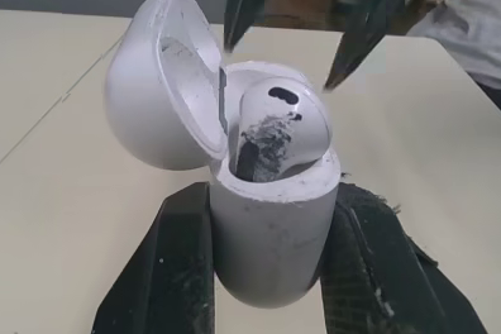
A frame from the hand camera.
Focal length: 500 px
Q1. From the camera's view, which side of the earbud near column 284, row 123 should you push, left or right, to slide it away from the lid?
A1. left

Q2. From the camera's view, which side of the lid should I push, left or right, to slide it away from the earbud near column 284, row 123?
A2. right

